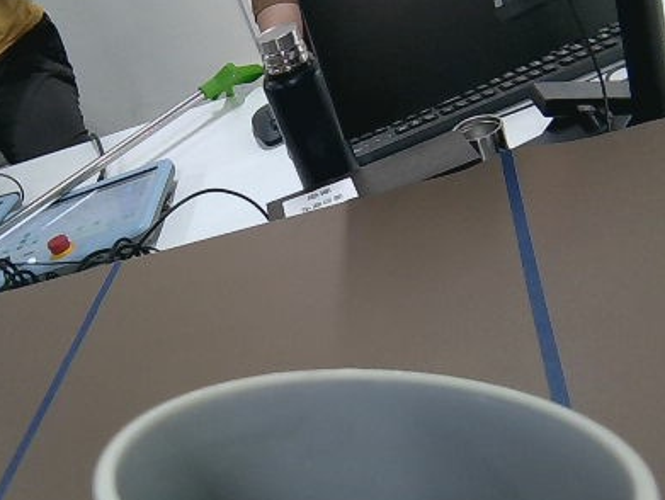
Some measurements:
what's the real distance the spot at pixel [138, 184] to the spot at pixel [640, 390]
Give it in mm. Roughly 864 mm
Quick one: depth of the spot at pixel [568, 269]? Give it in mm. Roughly 558 mm
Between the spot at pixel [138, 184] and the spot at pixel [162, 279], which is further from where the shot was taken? The spot at pixel [138, 184]
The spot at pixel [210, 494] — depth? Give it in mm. Roughly 149 mm
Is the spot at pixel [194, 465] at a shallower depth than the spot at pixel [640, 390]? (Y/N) Y
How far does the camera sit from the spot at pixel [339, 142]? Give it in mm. Roughly 888 mm
